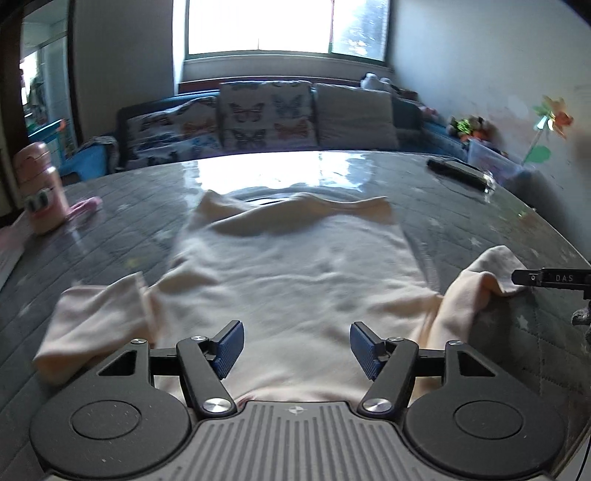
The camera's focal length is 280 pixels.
Relative to the camera, the spot at (287, 267) sits at a depth of 0.29 m.
Looking through the camera, the spot at (271, 231) is about 0.34 m away.
Depth-wise, the spot at (75, 157) exceeds the spot at (319, 207) by 0.66 m.
Ranking the spot at (516, 184) and the spot at (281, 124) by depth, the farther comes out as the spot at (281, 124).
The spot at (412, 231) is at a depth of 0.36 m.
